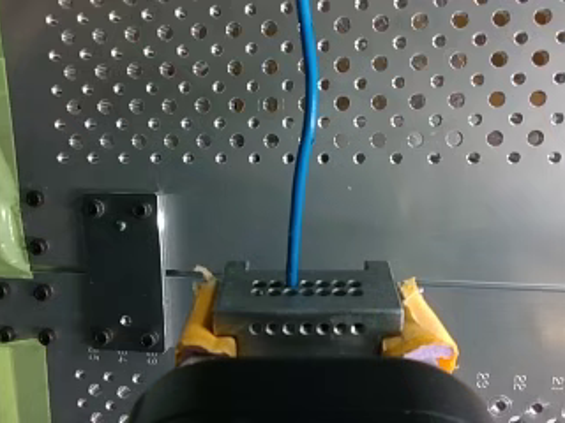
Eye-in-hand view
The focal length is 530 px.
1. Kindly provide the distance between point (99, 365) and point (519, 254). (in inches) Roughly is fine.
10 in
2. Kindly provide the distance between point (346, 187) and point (210, 97). (in inches) Roughly is fine.
4 in
3. Kindly provide the distance between point (459, 215) and point (325, 161). (in inches) Roughly is fine.
3 in
4. Tell me the distance between the camera and point (519, 254). (in inches) Roughly is fine.
11 in
5. Find the distance between point (459, 215) and the camera. (in inches) Roughly is fine.
11 in
6. I need to know which is nearer the camera, point (99, 365) or point (346, 187).
point (346, 187)
7. closer to camera: point (188, 342) or point (325, 161)?
point (188, 342)
8. Give me the depth of point (210, 97). (in inches) Roughly is fine.
12 in
